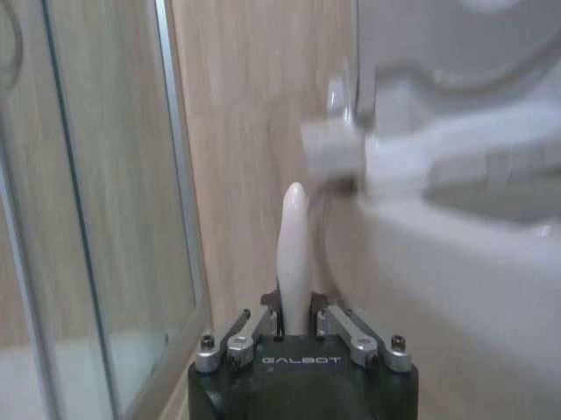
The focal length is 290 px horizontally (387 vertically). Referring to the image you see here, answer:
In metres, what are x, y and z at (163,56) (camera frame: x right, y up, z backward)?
(-0.290, 0.290, -0.696)

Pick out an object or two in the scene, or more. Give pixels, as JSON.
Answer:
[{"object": "toilet brush", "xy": [292, 253]}]

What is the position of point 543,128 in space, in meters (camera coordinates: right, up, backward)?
(0.325, 0.079, -0.344)

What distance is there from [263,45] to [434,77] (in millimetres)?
469

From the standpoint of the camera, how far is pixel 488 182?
37.4 cm

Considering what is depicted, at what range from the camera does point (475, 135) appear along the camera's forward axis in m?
0.38

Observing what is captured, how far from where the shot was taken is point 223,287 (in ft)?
2.44

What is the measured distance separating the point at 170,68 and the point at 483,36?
642 mm

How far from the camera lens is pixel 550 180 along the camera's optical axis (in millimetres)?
349

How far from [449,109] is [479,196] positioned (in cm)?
10.2

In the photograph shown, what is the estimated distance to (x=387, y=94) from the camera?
0.39 metres

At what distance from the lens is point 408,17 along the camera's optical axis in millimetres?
375

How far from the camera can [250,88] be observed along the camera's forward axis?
0.74 m

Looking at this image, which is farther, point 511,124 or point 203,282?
point 203,282

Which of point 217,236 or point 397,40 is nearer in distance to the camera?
point 397,40

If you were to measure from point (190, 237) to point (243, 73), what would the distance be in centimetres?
34.8

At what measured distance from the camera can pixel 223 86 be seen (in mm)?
741
